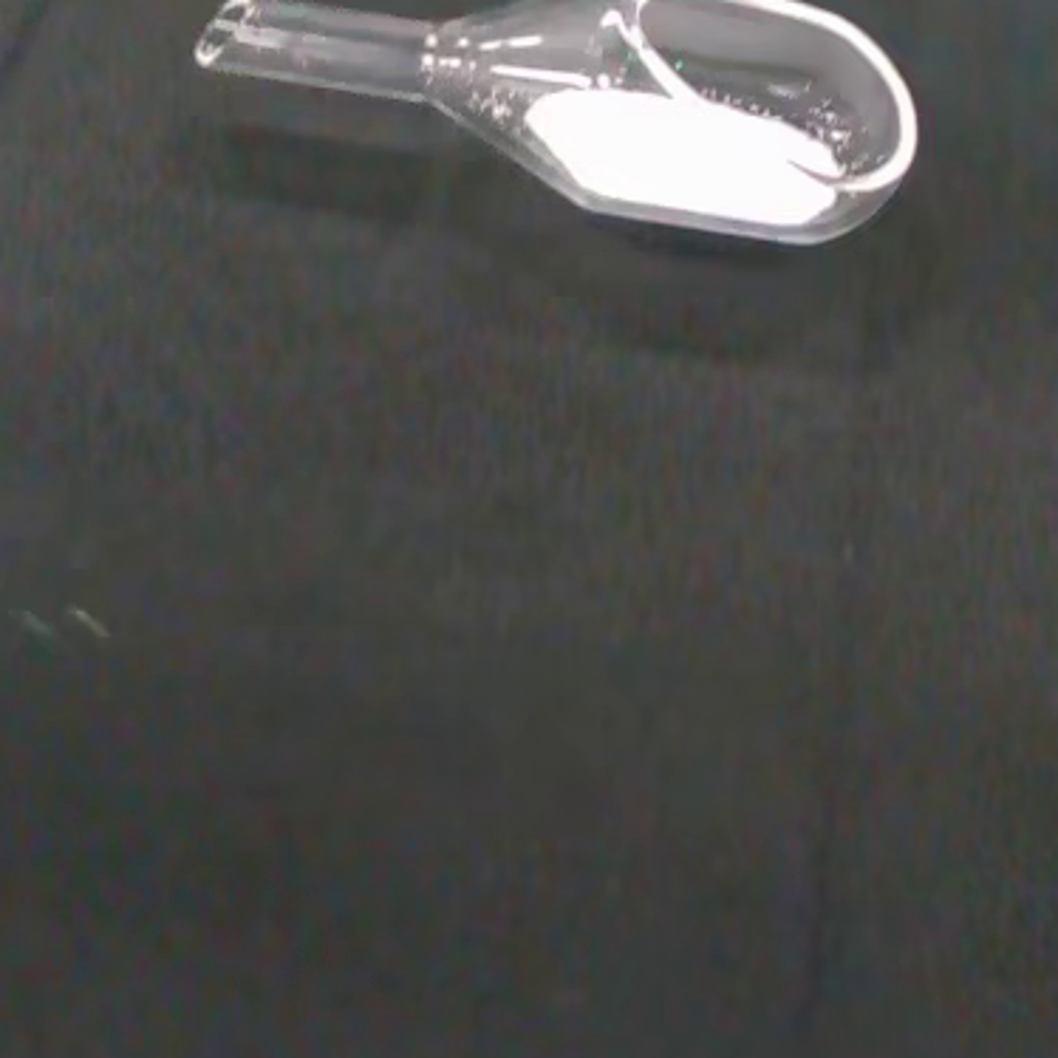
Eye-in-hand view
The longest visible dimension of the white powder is 4.4 centimetres.
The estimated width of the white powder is 1.6 centimetres.
